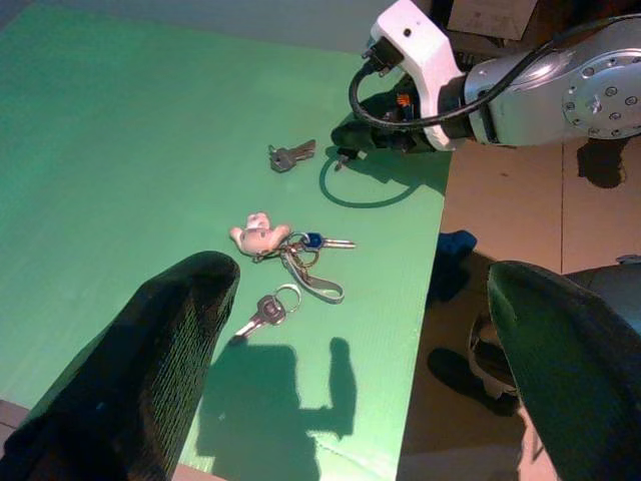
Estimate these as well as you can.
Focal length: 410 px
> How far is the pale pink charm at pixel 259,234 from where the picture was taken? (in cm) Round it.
34 cm
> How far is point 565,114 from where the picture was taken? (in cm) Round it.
25 cm
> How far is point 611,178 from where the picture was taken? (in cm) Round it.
102 cm
